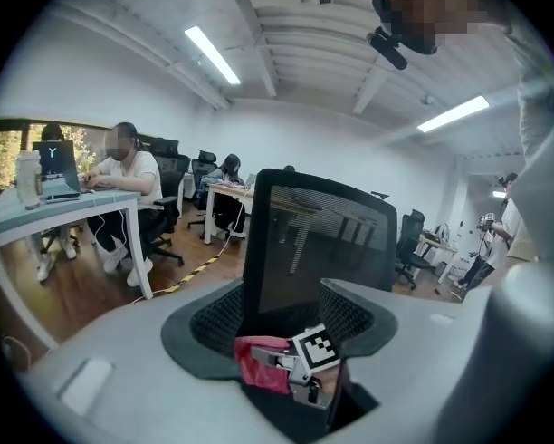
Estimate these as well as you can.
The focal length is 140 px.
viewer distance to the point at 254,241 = 11.4 inches
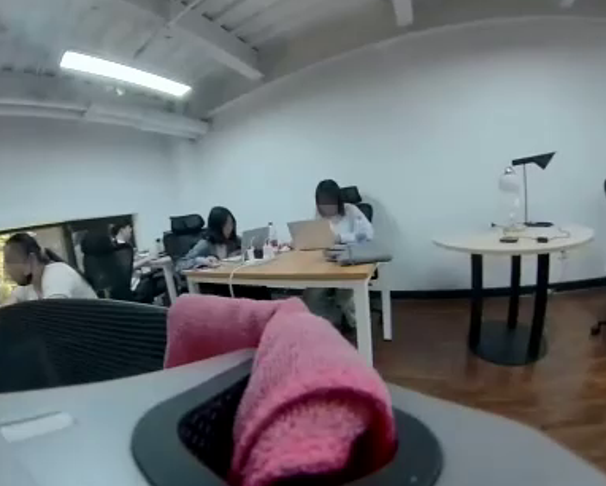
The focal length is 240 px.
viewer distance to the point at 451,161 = 73.1 inches
